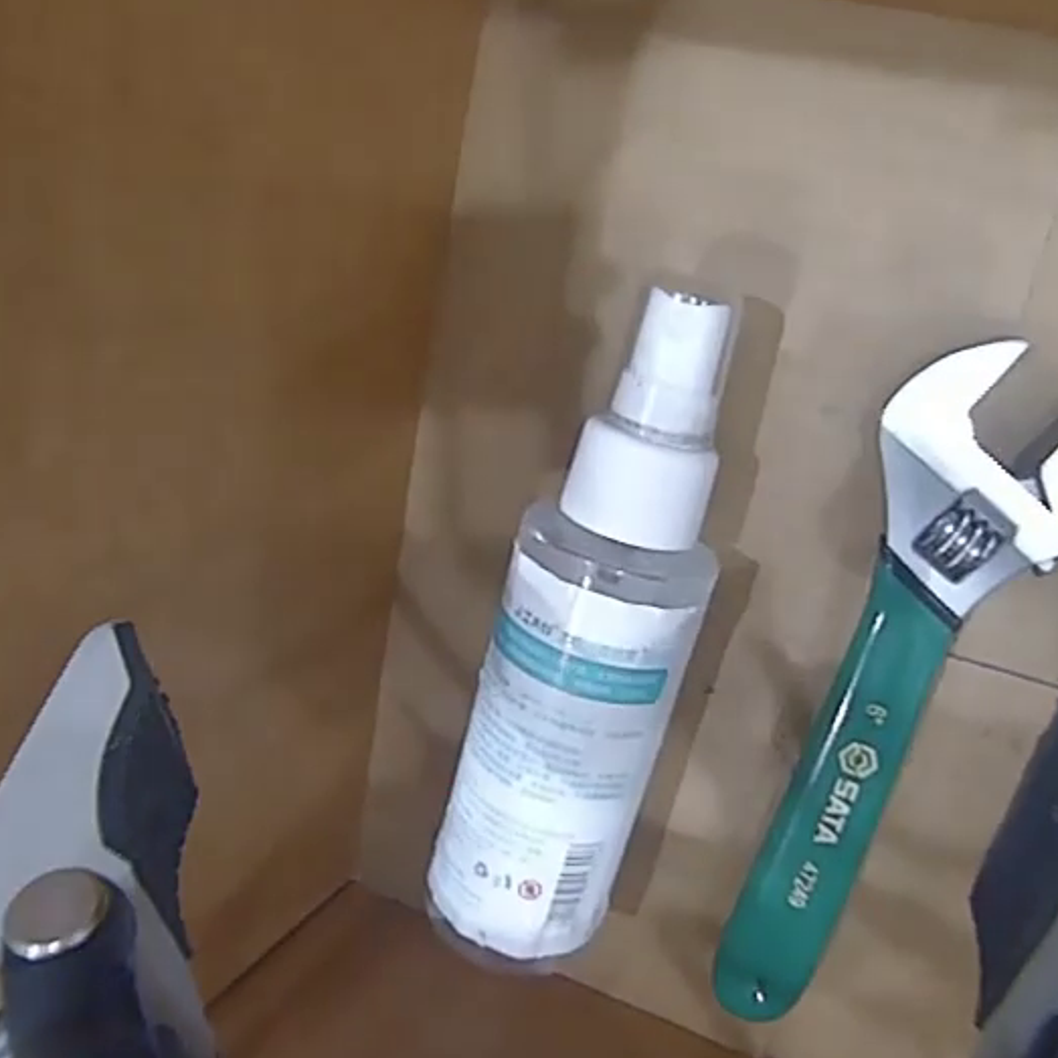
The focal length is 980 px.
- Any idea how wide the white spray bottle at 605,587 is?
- 3.5cm
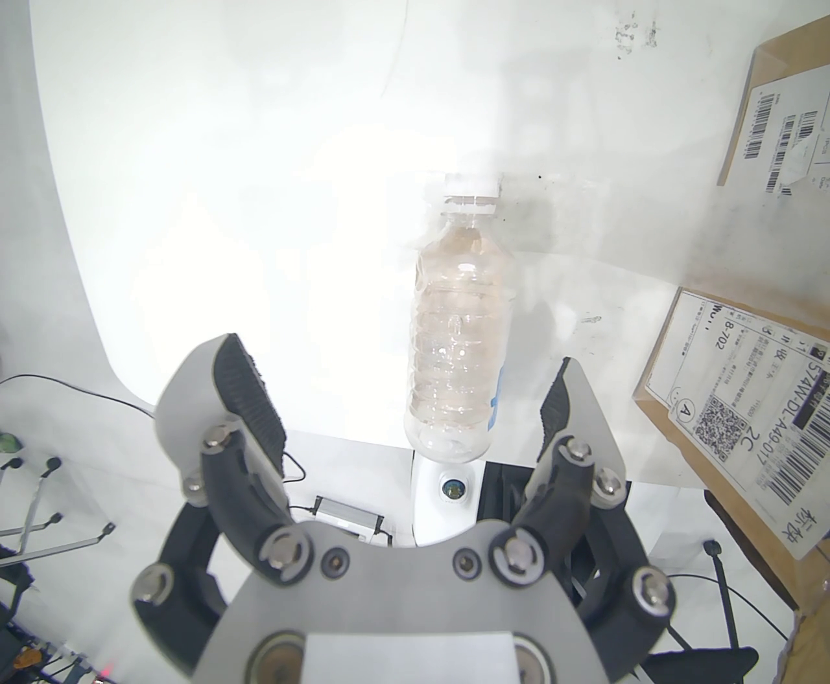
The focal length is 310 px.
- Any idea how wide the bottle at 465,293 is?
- 5.9cm
